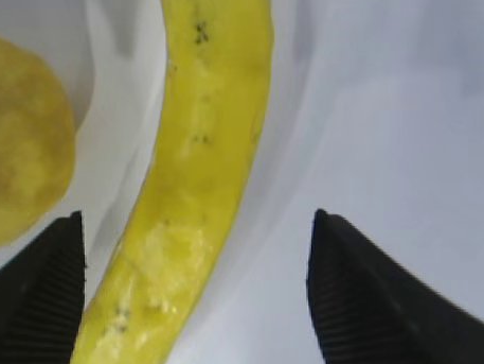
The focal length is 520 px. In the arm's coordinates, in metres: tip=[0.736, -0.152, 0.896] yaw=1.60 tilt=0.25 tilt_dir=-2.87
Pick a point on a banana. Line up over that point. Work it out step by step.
Banana: pixel (191, 140)
Where the gripper would land: (200, 194)
Gap right in the picture ≈ -0.004 m
Gap up in the picture ≈ 0.017 m
Picture right, in the arm's axes = (cos(yaw), sin(yaw)) = (cos(1.60), sin(1.60)) = (-0.029, 1.000)
Picture up, in the arm's axes = (-sin(yaw), cos(yaw)) = (-1.000, -0.029)
Move = gap right × picture right + gap up × picture up = -0.004 × (-0.029, 1.000) + 0.017 × (-1.000, -0.029) = (-0.017, -0.004) m
New position = tip + move = (0.736, -0.152) + (-0.017, -0.004) = (0.719, -0.156) m
Distance to move = √((-0.017)² + (-0.004)²) = 0.017 m
Lined up to begin with (within 0.02 m)? 0.017 < 0.02, so yes
